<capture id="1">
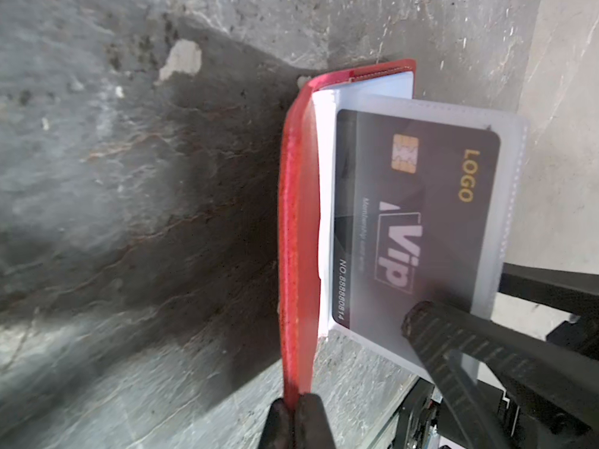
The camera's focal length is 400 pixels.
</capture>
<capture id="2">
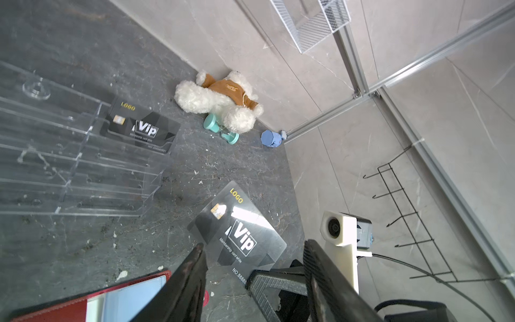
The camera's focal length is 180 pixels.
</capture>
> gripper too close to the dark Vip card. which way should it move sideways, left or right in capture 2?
right
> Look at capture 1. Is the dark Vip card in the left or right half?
right
